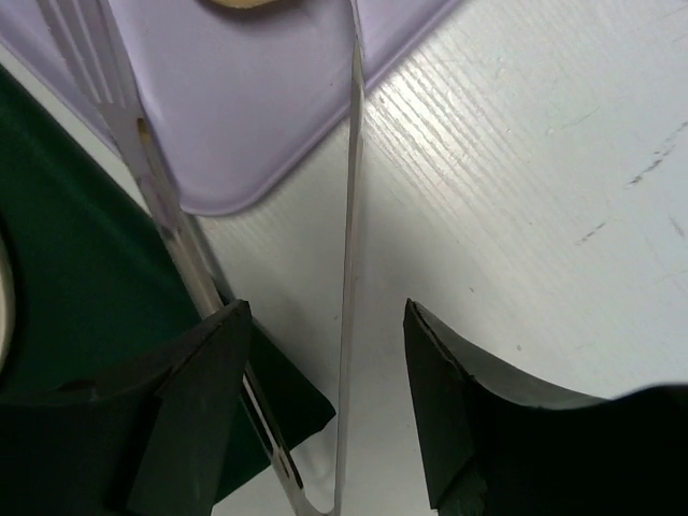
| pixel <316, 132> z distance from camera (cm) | 18.6 |
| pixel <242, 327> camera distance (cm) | 13.4 |
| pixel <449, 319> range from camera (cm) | 21.1 |
